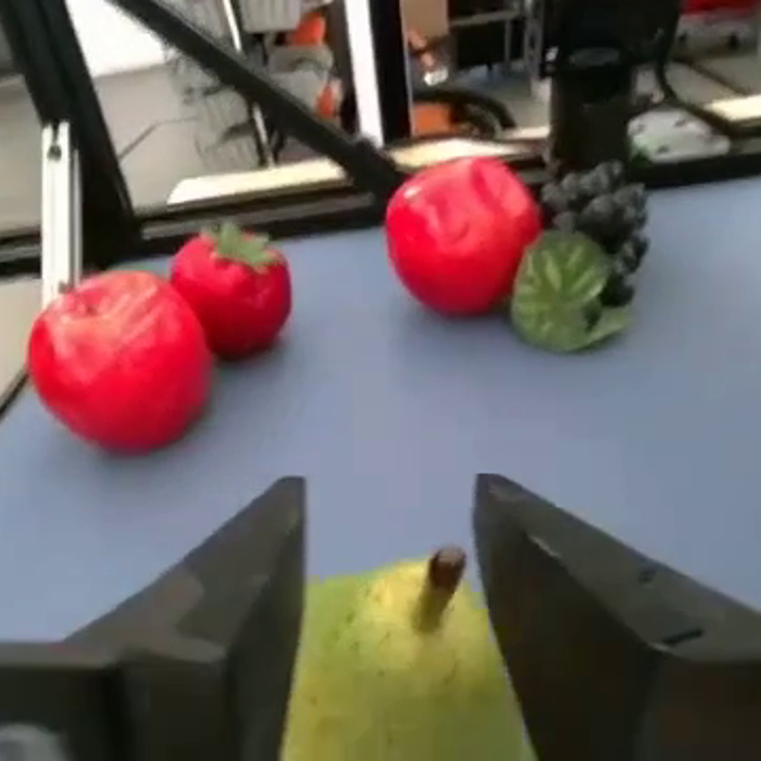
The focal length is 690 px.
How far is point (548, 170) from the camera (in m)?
0.482
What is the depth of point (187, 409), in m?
0.313
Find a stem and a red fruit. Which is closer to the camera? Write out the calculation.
Stem: at (449, 559), depth ≈ 10.4 cm
Red fruit: at (119, 356), depth ≈ 28.8 cm
Depths: 10.4 < 28.8
Closer to the camera: stem
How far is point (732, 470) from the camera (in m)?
0.248
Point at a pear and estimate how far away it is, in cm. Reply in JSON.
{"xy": [400, 690], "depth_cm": 10.9}
